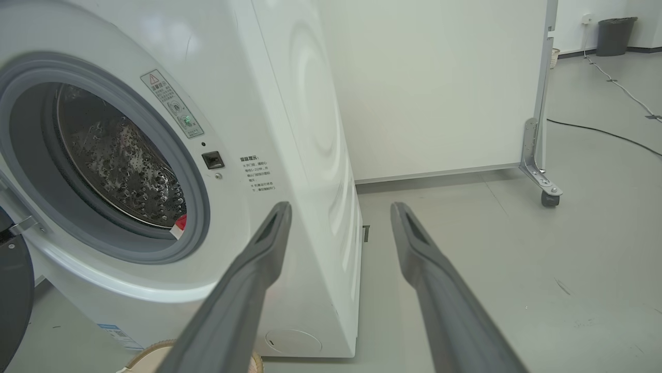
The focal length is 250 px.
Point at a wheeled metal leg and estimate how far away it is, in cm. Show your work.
Pixel: (550, 198)
Edge pixels: (524, 131), (550, 206)
Size in the image = sqrt((550 - 524)^2 + (206 - 131)^2) = 79 px
True size ≈ 25.6 cm
Depth = focal length * true size / size in the image = 250 * 25.6 / 79 = 81.0 cm
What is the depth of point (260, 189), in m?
0.30
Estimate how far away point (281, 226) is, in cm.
9.5
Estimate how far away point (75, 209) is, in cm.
43.7
